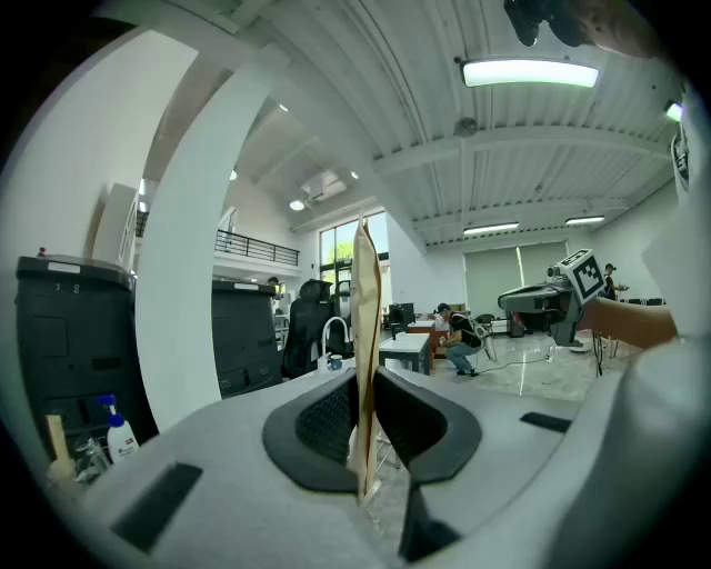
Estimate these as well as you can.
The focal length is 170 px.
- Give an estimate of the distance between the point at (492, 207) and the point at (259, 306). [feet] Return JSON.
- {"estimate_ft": 13.4}
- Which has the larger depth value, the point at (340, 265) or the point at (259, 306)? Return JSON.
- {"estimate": "point at (340, 265)"}
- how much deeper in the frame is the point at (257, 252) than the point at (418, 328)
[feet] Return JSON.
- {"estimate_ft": 10.6}
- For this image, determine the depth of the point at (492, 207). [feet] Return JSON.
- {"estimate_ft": 8.8}
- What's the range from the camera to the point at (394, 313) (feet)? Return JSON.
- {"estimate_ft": 15.5}
